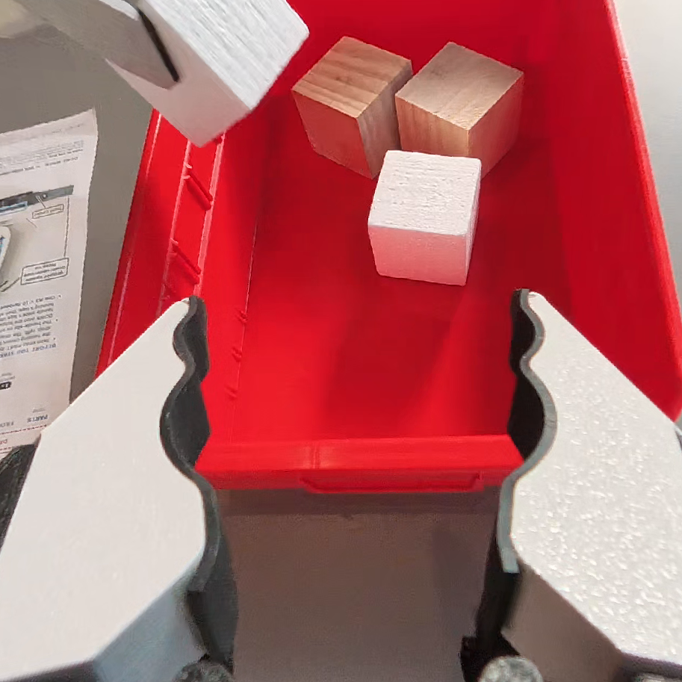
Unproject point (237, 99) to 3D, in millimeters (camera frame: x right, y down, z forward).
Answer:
(-38, -91, 230)

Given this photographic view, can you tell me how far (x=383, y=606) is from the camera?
0.897 feet

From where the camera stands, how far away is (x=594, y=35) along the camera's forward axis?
0.275m

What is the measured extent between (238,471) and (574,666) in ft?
0.696

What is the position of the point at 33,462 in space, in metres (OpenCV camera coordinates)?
(-0.044, 0.017, 0.088)

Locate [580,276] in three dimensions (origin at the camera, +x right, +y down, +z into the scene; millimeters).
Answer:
(122, -32, 300)

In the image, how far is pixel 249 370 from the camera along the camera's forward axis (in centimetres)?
33.8

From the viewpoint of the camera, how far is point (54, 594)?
0.069 meters

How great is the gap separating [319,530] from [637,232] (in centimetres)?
19.5

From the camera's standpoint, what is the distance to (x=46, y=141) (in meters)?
0.458

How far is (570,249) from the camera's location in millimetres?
319

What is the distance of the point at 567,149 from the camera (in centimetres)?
32.4

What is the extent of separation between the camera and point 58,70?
49.2 cm

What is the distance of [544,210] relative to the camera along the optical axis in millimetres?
342
